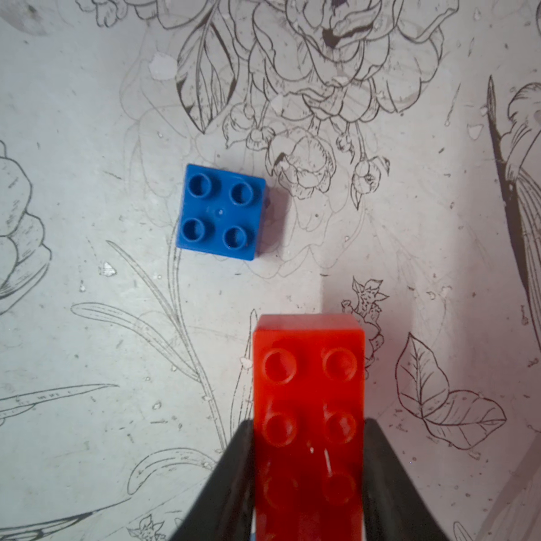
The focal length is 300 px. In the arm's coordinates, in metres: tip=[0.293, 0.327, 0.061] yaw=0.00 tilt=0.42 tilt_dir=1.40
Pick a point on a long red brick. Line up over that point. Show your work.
Long red brick: pixel (308, 403)
Going straight down, the gripper lands at: (310, 437)
Gap right in the picture ≈ -0.002 m
Gap up in the picture ≈ 0.016 m
Picture right, in the arm's axes = (cos(yaw), sin(yaw)) = (cos(0.00), sin(0.00)) = (1.000, 0.000)
Picture up, in the arm's axes = (-sin(yaw), cos(yaw)) = (0.000, 1.000)
Move = gap right × picture right + gap up × picture up = -0.002 × (1.000, 0.000) + 0.016 × (0.000, 1.000) = (-0.002, 0.016) m
New position = tip + move = (0.293, 0.327) + (-0.002, 0.016) = (0.291, 0.343) m
Distance to move = √((-0.002)² + 0.016²) = 0.016 m
Lined up to begin with (within 0.02 m)? 0.016 < 0.02, so yes
